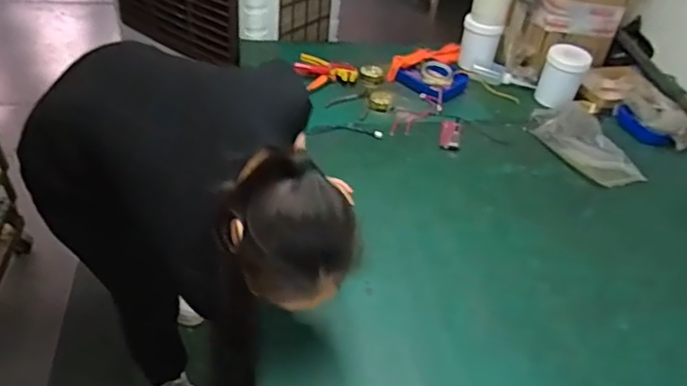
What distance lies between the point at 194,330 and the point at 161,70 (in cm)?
99.1

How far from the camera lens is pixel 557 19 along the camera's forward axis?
67.20 inches

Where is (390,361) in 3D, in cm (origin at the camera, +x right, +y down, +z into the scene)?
(7.8, 28.3, 95.9)

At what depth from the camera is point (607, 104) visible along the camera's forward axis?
1.616 m

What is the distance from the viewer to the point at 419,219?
3.957ft

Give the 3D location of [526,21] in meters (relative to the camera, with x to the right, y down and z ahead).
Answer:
(0.558, -0.524, 1.745)

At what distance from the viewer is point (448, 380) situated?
89.9 cm

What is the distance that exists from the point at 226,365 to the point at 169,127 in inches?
26.54

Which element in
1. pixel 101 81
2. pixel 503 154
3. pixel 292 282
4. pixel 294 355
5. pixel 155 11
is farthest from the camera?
pixel 155 11

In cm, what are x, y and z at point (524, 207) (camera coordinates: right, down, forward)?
(39.6, 3.2, 125.0)

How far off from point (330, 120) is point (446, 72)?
0.437 meters

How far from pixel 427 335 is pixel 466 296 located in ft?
0.314

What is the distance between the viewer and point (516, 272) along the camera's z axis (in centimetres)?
108.3

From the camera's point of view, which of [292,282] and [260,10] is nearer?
[292,282]

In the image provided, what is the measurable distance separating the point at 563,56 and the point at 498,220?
627 mm

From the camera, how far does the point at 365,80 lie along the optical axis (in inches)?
64.35

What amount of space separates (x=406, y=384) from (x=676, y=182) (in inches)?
34.85

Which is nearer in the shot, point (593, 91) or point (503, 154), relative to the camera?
point (503, 154)

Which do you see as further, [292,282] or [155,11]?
[155,11]

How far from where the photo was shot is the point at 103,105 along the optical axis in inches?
43.02

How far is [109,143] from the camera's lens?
1.110m

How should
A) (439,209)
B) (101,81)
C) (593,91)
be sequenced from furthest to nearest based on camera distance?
(593,91), (439,209), (101,81)

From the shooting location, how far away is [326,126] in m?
1.453
